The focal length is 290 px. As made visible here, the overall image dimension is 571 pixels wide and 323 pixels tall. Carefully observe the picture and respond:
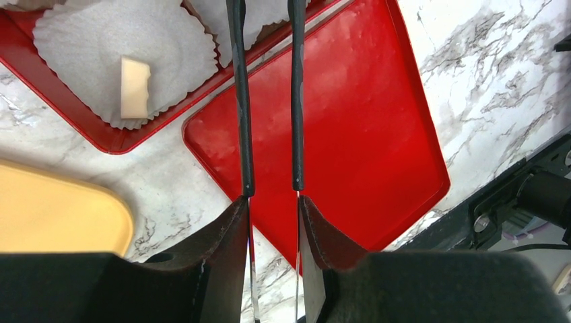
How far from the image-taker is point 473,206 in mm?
393

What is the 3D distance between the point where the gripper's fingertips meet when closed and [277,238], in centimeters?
14.6

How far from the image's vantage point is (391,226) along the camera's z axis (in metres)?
0.34

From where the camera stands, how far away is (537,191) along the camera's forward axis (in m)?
0.39

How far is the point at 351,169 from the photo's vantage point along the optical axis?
11.37 inches

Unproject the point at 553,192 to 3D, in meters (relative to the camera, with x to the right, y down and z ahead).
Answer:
(0.343, 0.036, 0.374)

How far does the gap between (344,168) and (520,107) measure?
0.839 feet

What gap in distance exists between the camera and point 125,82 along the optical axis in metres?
0.17

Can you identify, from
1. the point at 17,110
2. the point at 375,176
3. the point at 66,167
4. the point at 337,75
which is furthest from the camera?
the point at 375,176

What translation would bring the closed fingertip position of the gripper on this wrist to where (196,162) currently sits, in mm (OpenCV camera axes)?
(-65, -21, 81)

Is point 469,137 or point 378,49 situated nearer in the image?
point 378,49

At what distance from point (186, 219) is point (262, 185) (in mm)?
70

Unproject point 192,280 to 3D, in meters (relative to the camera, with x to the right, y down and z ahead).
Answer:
(-0.018, 0.021, 0.053)

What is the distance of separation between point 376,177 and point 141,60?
0.24 m

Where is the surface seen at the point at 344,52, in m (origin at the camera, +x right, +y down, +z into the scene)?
(0.046, -0.093, 0.240)

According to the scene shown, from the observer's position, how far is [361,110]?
0.878 feet

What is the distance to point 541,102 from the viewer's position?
370mm

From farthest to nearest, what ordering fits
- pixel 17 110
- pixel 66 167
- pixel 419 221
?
pixel 419 221 > pixel 66 167 > pixel 17 110

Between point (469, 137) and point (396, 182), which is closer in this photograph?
point (396, 182)

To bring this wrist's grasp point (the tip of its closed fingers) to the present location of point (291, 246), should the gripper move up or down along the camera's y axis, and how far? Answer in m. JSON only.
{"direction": "down", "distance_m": 0.064}

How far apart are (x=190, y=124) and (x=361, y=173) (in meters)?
0.17

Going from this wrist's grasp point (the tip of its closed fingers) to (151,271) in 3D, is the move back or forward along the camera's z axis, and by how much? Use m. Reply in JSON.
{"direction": "back", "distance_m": 0.107}

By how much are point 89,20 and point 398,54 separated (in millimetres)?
234

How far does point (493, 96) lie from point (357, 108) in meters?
0.19

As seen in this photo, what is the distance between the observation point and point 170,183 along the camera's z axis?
0.23 metres

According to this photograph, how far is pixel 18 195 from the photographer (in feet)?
0.62

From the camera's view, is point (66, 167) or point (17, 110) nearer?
point (17, 110)
